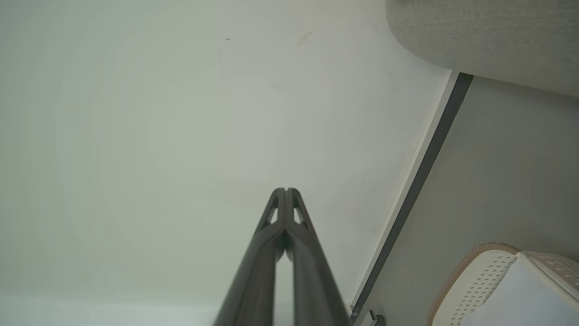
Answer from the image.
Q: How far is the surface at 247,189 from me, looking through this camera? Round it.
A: Its depth is about 66 centimetres.
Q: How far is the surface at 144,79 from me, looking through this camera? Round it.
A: Its depth is about 49 centimetres.
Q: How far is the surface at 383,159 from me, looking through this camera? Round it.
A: Its depth is about 64 centimetres.
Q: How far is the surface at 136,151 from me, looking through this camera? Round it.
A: Its depth is about 57 centimetres.
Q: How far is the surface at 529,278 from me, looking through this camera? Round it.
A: Its depth is about 34 centimetres.
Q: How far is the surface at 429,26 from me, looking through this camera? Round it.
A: Its depth is about 25 centimetres.
